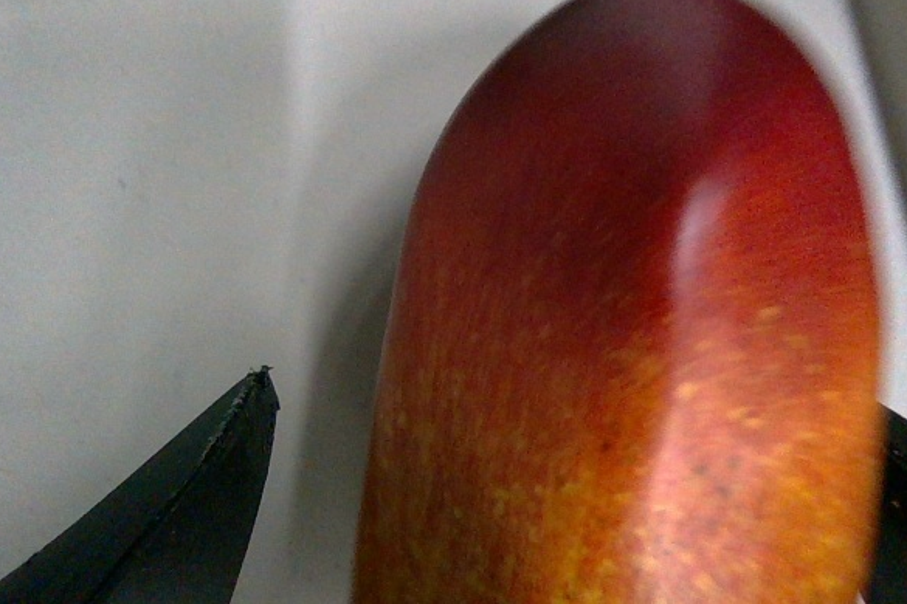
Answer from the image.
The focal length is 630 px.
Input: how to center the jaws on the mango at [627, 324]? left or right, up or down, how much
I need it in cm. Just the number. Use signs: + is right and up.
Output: (0.6, 3.5)
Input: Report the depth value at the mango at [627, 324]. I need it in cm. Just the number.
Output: 5.8
